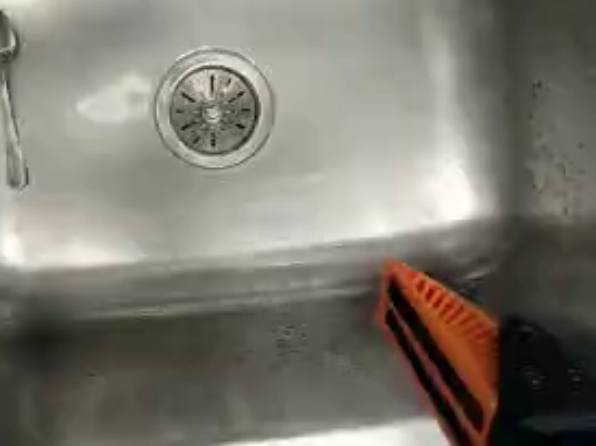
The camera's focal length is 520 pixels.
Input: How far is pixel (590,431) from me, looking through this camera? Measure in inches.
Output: 5.0 in.
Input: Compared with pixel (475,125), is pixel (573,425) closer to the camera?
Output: Yes.
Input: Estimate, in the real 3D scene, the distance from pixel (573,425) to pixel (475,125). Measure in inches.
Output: 15.6 in.
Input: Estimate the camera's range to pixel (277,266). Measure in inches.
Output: 18.6 in.
